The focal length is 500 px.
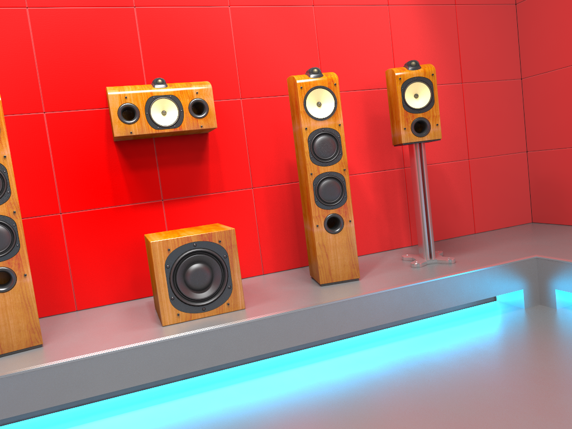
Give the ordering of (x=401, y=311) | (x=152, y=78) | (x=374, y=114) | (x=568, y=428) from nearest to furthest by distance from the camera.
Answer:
(x=568, y=428), (x=401, y=311), (x=152, y=78), (x=374, y=114)

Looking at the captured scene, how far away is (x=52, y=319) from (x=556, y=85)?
127 inches

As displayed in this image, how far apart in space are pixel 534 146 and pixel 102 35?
2.80 m

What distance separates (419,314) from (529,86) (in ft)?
6.55

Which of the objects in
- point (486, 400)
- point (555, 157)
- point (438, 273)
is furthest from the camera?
point (555, 157)

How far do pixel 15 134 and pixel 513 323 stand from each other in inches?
99.3

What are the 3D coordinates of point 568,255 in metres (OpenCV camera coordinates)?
(1.39, 0.20, 2.43)

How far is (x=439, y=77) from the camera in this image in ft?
10.4

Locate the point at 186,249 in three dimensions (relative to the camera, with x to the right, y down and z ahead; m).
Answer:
(-0.42, 0.15, 2.07)

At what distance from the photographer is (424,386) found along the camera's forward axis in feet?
5.87

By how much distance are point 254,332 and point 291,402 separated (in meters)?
0.33

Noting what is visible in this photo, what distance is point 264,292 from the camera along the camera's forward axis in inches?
95.3

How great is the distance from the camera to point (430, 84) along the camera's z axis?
2490 millimetres

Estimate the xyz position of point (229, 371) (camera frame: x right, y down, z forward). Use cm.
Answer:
(-25, 68, 215)

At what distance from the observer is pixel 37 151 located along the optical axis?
95.2 inches

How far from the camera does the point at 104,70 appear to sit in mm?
2504

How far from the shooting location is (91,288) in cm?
253

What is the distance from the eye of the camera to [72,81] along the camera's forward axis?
2.46m

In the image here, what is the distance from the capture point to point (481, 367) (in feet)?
6.20

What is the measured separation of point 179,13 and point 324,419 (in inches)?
83.1

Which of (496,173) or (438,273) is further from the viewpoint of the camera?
(496,173)

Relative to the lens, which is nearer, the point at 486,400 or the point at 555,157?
the point at 486,400

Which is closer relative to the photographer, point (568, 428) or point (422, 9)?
point (568, 428)
